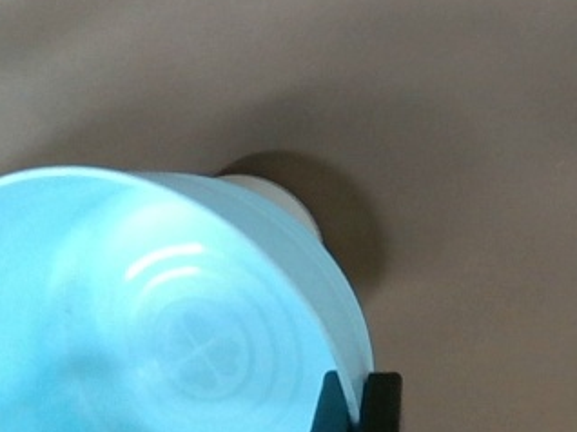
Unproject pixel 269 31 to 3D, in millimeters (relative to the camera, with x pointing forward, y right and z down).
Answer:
(401, -10, -105)

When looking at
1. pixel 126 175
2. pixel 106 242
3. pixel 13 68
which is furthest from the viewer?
pixel 13 68

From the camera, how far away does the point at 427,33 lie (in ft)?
1.198

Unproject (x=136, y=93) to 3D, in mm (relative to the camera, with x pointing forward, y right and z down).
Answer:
(449, -92, -76)

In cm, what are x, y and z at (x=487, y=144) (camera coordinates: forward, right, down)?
(37.7, 11.0, -4.0)

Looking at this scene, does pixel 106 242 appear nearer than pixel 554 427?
Yes

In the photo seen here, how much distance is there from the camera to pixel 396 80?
1.256 ft

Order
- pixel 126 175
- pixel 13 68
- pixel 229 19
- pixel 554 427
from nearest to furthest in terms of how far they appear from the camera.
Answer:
pixel 126 175 < pixel 229 19 < pixel 554 427 < pixel 13 68

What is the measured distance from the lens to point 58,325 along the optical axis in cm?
19.8

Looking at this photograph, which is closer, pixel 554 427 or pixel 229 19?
pixel 229 19

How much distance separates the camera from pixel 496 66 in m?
0.357

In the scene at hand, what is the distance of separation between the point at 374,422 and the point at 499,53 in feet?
0.878

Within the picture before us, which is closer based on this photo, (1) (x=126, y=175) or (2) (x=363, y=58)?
(1) (x=126, y=175)

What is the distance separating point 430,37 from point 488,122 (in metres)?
0.057

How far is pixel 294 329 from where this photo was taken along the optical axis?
191 millimetres

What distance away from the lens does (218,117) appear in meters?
0.435

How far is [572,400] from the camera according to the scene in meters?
0.422

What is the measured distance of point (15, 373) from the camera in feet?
0.632

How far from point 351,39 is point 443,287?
0.160 m

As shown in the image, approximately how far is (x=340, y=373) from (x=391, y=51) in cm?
26.5

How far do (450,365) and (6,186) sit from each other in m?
0.342

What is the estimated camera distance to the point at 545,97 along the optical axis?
353 mm

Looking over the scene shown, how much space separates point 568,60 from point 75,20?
0.294 m
